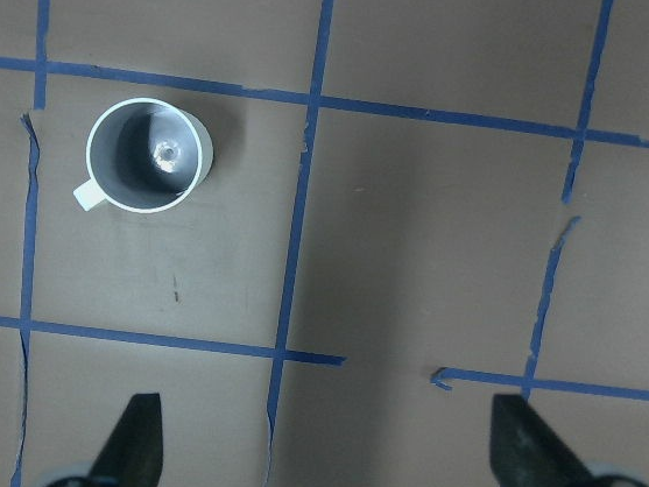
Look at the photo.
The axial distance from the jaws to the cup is 0.332 m.
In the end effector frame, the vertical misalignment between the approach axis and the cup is 0.079 m up.
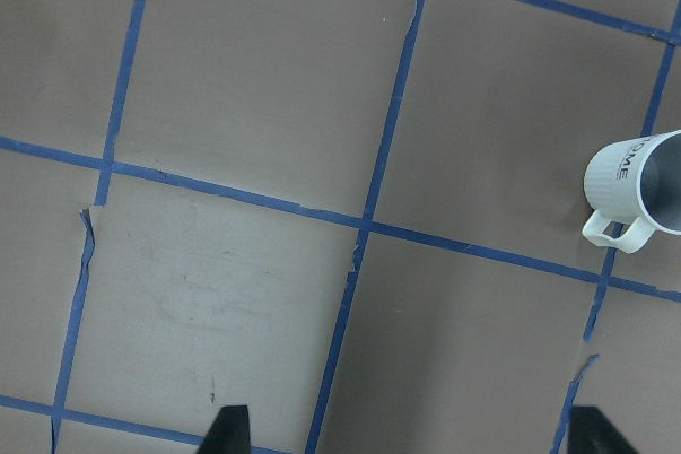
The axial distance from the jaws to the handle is 0.266 m.
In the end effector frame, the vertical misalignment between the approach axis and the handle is 0.021 m up.
